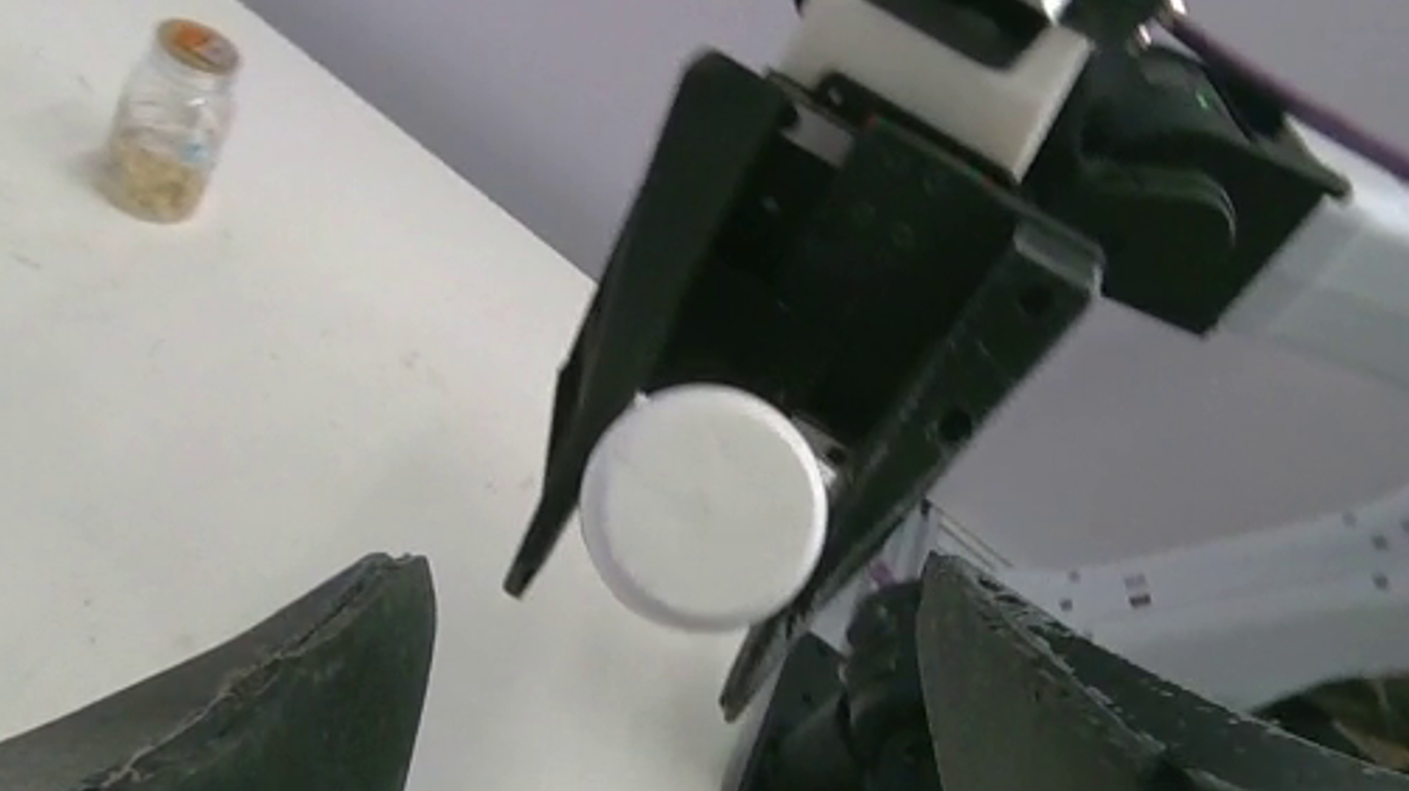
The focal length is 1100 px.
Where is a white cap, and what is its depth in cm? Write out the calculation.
Position in the image: (703, 489)
Endpoints: (582, 507), (826, 507)
Apparent size = 826 − 582 = 244 px
True size ≈ 4.4 cm
Depth = focal length × true size ÷ apparent size = 1100 × 4.4 ÷ 244 = 19.8 cm
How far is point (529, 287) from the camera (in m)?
0.706
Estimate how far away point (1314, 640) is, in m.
0.418
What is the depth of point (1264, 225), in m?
0.305
